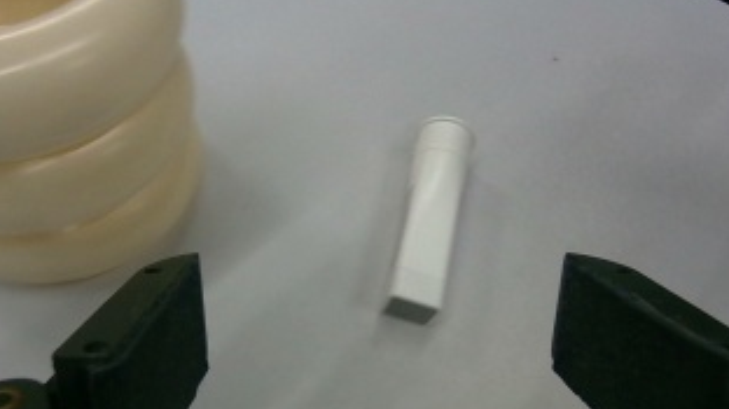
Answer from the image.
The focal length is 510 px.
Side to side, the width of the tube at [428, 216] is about 0.9 inches.
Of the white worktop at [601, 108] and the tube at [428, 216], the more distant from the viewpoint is the white worktop.
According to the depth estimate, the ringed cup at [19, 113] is 4.6 inches from the camera.
